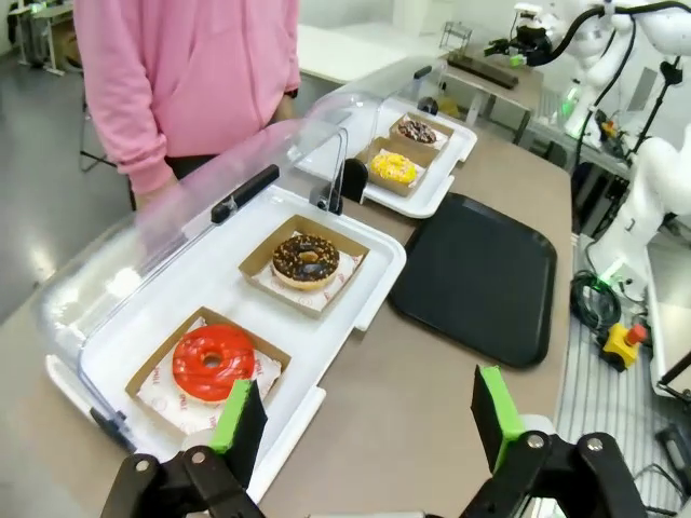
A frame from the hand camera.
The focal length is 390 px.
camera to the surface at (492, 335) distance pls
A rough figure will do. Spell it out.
fifty-four centimetres
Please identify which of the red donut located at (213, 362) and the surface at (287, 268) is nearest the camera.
the red donut located at (213, 362)
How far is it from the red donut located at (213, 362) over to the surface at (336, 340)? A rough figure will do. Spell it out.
fifteen centimetres
